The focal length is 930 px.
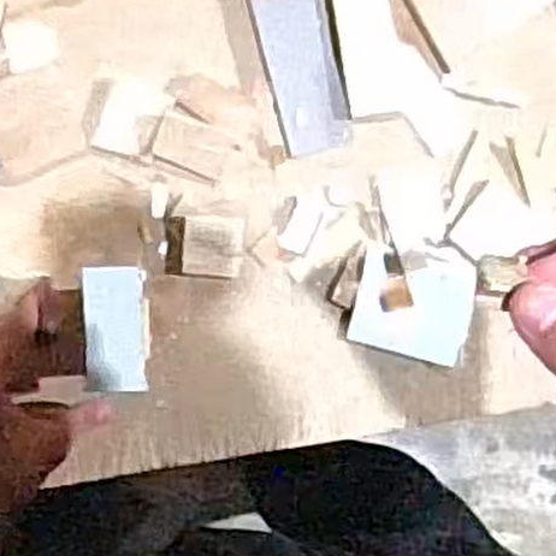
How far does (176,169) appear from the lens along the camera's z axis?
0.657 m

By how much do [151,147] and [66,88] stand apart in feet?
0.240

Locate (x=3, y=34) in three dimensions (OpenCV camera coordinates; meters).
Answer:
(-0.191, -0.169, 0.647)

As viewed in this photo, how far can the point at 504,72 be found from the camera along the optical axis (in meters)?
0.675

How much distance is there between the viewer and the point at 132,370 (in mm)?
577

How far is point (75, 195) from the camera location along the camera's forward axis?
66.2 cm

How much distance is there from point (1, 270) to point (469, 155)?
0.343 metres

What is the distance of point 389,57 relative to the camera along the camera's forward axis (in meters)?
0.666

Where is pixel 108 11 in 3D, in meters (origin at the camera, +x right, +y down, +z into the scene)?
(-0.119, -0.188, 0.658)

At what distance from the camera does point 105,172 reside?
0.663 m

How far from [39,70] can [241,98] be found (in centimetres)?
14.3

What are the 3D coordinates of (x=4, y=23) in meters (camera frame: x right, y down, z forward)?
(-0.191, -0.177, 0.648)

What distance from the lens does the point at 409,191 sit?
67.2cm

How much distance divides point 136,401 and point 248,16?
28.5cm

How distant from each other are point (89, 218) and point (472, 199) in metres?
0.274

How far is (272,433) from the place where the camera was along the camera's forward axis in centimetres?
67.2

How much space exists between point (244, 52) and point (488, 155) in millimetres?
189

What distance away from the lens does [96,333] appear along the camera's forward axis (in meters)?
0.572
